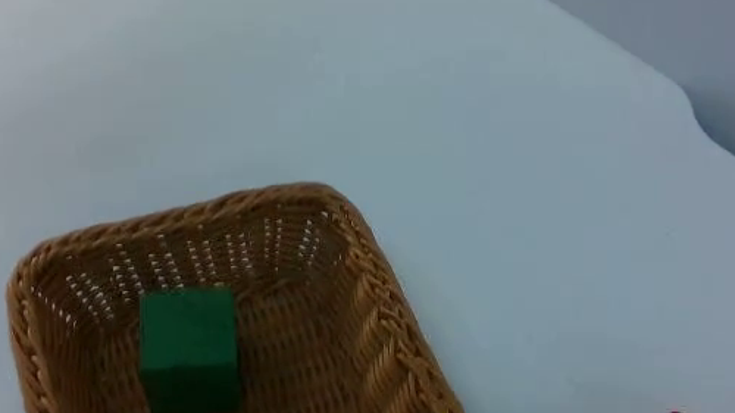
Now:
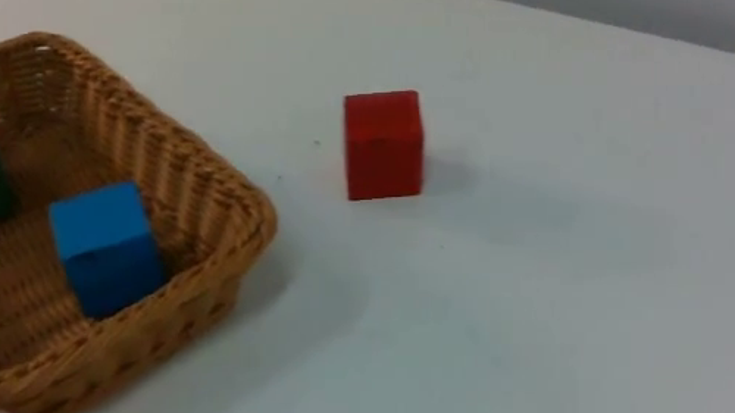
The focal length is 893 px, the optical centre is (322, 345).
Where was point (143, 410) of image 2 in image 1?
out of view
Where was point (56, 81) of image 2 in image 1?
[323, 246]
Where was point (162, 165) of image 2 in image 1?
out of view
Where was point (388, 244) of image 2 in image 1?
out of view
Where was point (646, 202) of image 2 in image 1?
out of view
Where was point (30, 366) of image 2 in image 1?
out of view
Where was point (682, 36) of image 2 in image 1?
out of view
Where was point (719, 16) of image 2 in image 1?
out of view
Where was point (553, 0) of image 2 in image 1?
out of view
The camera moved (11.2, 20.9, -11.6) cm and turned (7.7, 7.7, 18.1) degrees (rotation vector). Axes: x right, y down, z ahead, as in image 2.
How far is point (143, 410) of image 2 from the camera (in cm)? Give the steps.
Match in image 1: out of view, so can't triangulate
Estimated depth ≈ 48.6 cm
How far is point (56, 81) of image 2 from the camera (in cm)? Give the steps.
Match in image 1: (323, 246)
Lens distortion: small
Corrected for the turn = (323, 246) rotated by (-7.7, -7.7, -18.1) degrees = (192, 388)
Shift in y = 388 - 81 = 307 px
Pixels from centre = 388 - 345 = 43 px
Depth = (focal length * move down - pixels from centre * move ahead) / shift = (893 * 20.9 - 43 * (-11.6)) / 307 = (18663.7 - (-498.8)) / 307 = 19162.5 / 307 = 62.4 cm
